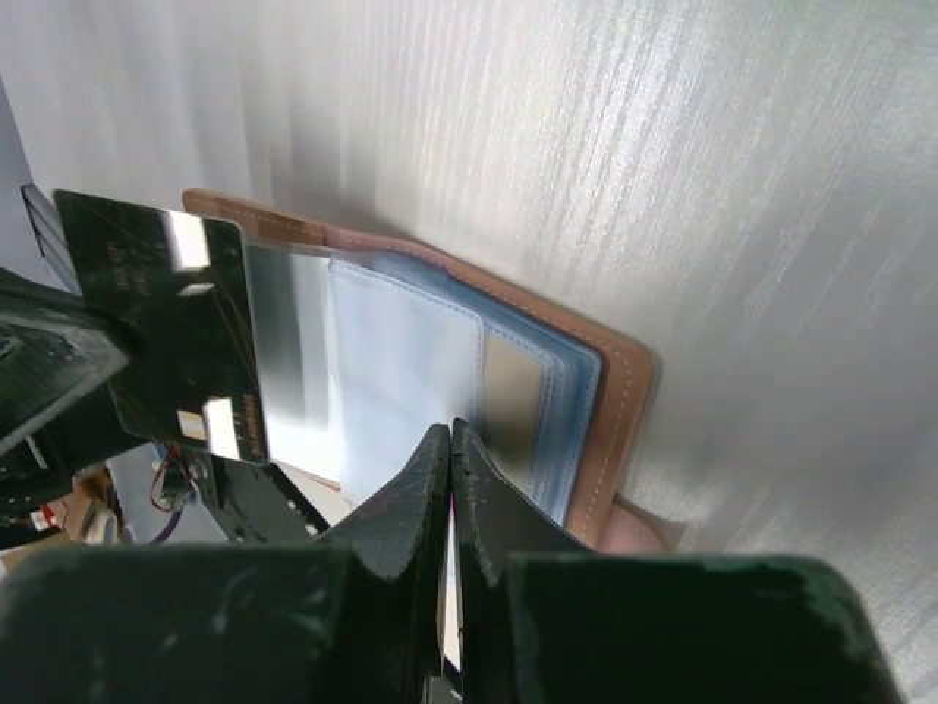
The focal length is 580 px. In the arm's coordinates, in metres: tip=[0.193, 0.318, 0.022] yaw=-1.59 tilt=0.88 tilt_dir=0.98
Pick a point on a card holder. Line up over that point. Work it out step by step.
Card holder: pixel (411, 345)
Where the gripper would land: (490, 415)
Gap right in the image ≈ -0.019 m
Gap up in the image ≈ 0.019 m
Image right, in the arm's axes = (cos(yaw), sin(yaw)) = (cos(-1.59), sin(-1.59)) = (-0.019, -1.000)
Image up, in the arm's axes = (-sin(yaw), cos(yaw)) = (1.000, -0.019)
Move = gap right × image right + gap up × image up = -0.019 × (-0.019, -1.000) + 0.019 × (1.000, -0.019) = (0.019, 0.019) m
New position = tip + move = (0.193, 0.318) + (0.019, 0.019) = (0.212, 0.337) m
Length of the move = √(0.019² + 0.019²) = 0.027 m
Lined up to begin with (within 0.02 m)? 0.027 ≥ 0.02, so no
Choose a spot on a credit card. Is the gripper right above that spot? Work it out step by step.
Credit card: pixel (176, 323)
Where the gripper would land: (490, 415)
Gap right in the image ≈ -0.078 m
Gap up in the image ≈ 0.018 m
Image right, in the arm's axes = (cos(yaw), sin(yaw)) = (cos(-1.59), sin(-1.59)) = (-0.019, -1.000)
Image up, in the arm's axes = (-sin(yaw), cos(yaw)) = (1.000, -0.019)
Move = gap right × image right + gap up × image up = -0.078 × (-0.019, -1.000) + 0.018 × (1.000, -0.019) = (0.019, 0.078) m
New position = tip + move = (0.193, 0.318) + (0.019, 0.078) = (0.212, 0.396) m
Length of the move = √(0.019² + 0.078²) = 0.080 m
Lined up (within 0.02 m)? 0.080 ≥ 0.02, so no
